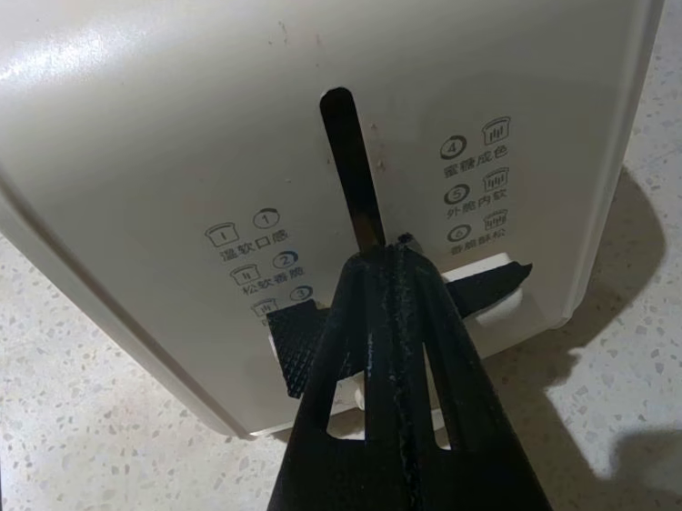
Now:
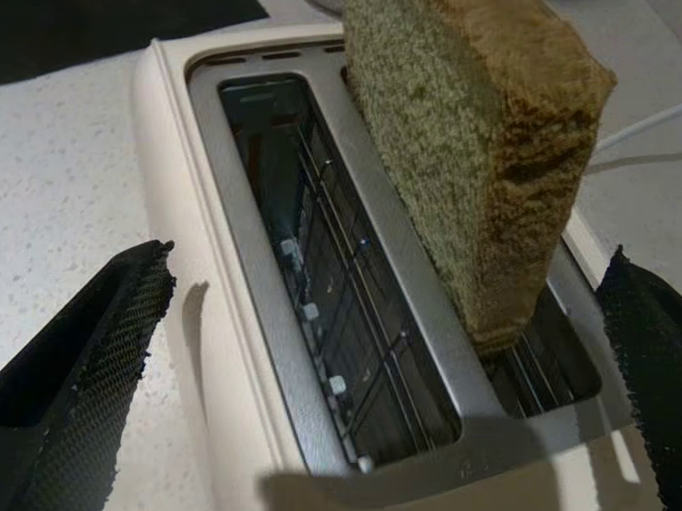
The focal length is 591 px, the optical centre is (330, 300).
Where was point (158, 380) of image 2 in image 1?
hidden
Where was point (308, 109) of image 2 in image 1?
out of view
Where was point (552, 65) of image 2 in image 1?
out of view
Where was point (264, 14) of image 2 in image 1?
out of view
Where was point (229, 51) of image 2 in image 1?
out of view
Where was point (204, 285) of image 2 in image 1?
out of view
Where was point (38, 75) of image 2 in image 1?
out of view
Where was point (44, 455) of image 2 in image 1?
on the gripper
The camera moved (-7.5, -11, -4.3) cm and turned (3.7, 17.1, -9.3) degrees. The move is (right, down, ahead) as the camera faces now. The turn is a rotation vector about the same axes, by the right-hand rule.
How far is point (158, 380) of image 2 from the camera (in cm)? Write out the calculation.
Match in image 1: hidden, so can't triangulate
Estimated depth ≈ 30.3 cm
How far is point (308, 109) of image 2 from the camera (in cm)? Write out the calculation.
Match in image 1: out of view, so can't triangulate
Estimated depth ≈ 20.0 cm
